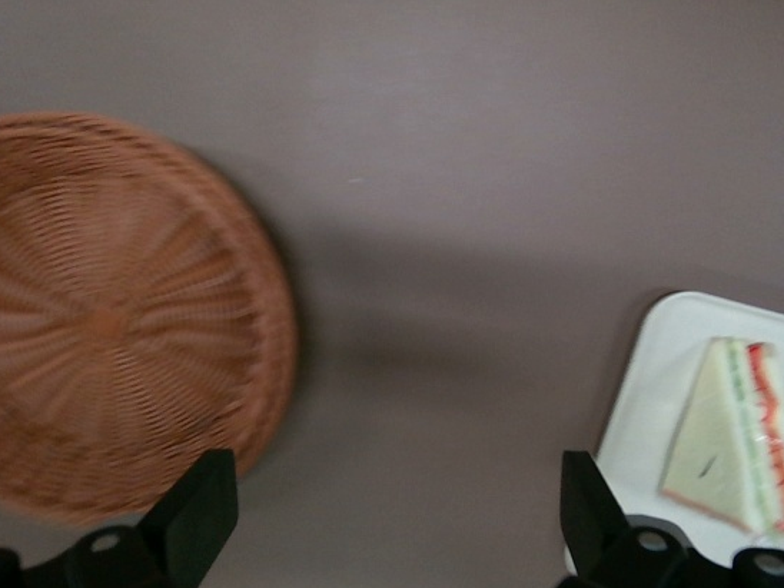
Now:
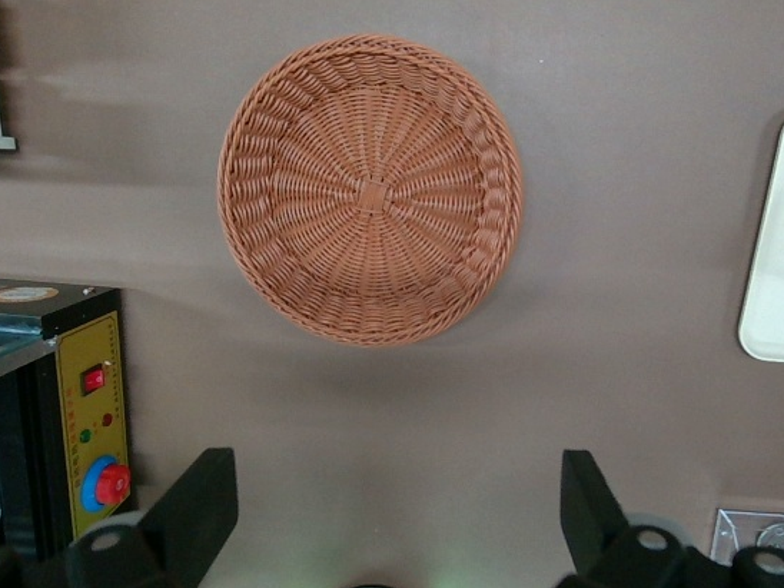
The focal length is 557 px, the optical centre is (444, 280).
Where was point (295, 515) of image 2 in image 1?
out of view
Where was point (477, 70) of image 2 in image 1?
[270, 178]
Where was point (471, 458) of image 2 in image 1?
out of view
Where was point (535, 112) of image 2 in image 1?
[342, 243]
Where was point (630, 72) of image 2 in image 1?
[469, 213]
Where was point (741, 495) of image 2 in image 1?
out of view
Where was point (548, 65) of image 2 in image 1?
[365, 186]
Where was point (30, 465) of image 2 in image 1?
out of view
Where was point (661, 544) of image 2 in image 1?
on the gripper
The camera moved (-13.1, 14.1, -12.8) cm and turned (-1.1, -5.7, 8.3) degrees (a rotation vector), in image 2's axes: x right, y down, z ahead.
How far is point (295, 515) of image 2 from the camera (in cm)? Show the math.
Match in image 1: out of view, so can't triangulate
Depth ≈ 67.2 cm
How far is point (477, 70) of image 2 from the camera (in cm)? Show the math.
Match in image 1: (270, 178)
Lens distortion: small
Without the rotation = (270, 178) rotated by (1.1, 5.7, -8.3) degrees = (315, 191)
Parallax in x = 315 - 477 = -162 px
Pixels from centre = 315 - 444 = -129 px
Depth = (focal length × move right - pixels from centre × move ahead) / parallax = (557 × (-13.1) - (-129) × (-12.8)) / (-162) = (-7296.7 - 1651.2) / (-162) = -8947.9 / (-162) = 55.2 cm
